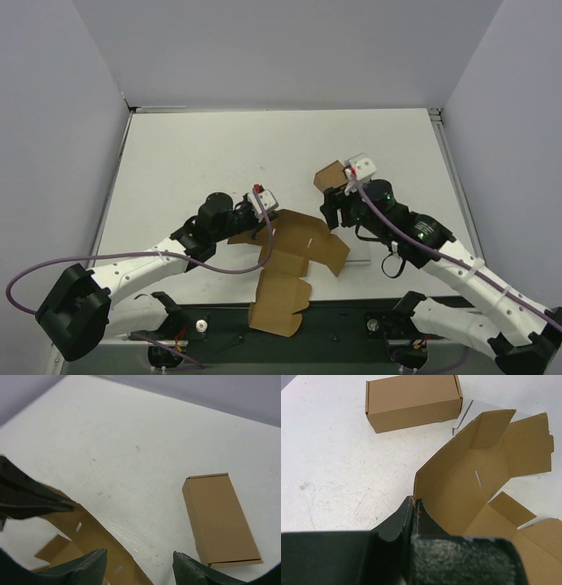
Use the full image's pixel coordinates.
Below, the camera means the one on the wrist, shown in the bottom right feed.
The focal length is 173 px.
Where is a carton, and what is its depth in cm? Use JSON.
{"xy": [413, 401], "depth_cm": 31.6}
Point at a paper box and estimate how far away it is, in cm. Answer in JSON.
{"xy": [469, 475], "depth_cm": 22.5}
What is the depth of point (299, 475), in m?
0.35
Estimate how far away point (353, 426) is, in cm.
38.0
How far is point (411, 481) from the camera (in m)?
0.31
